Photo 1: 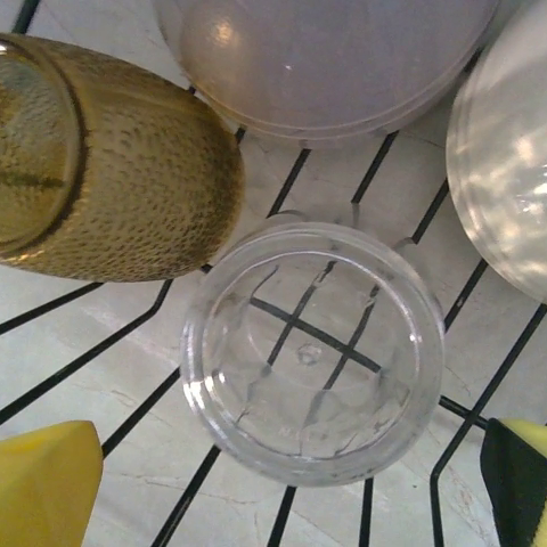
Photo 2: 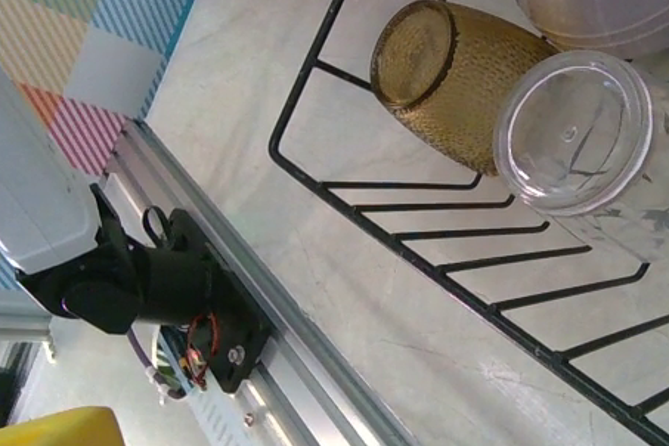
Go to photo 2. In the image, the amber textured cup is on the right.
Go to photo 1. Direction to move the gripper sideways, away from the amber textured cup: right.
